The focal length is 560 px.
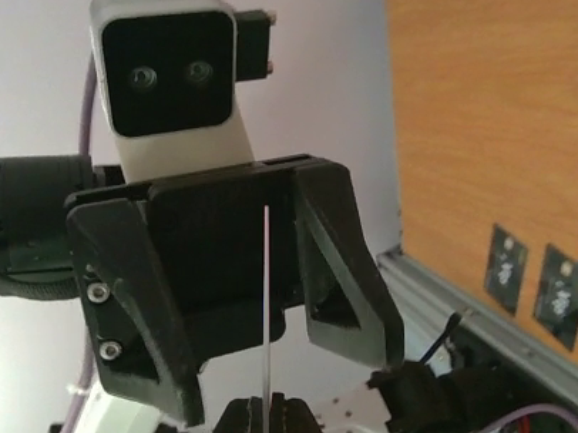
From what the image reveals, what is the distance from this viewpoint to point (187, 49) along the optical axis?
182mm

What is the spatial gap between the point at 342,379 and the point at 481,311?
0.357 metres

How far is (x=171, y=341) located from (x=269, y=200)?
0.260 feet

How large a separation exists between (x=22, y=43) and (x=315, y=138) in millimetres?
393

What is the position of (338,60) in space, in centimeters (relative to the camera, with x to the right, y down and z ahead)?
(6.6, -21.3, 77.1)

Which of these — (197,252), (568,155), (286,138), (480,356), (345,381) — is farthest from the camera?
(345,381)

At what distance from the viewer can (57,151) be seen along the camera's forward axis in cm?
69.2

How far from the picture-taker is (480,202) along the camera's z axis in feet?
1.926

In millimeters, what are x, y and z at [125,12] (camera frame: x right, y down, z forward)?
(-49, -62, 167)

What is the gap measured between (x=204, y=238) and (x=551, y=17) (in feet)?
1.229

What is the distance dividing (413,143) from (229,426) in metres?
0.656

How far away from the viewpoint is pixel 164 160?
205mm

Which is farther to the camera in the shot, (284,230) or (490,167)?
(490,167)

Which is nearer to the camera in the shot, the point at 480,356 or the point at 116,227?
the point at 116,227

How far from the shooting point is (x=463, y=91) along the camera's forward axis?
0.579 m

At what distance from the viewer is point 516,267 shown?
1.811ft

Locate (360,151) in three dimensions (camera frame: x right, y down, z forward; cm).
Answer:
(10.3, -9.4, 82.0)

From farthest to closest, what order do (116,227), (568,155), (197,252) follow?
1. (568,155)
2. (197,252)
3. (116,227)

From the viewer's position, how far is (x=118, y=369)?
174 millimetres

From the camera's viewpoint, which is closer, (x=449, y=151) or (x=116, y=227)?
(x=116, y=227)

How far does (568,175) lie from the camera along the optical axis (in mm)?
459

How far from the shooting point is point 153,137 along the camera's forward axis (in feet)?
0.659

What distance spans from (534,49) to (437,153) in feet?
0.641
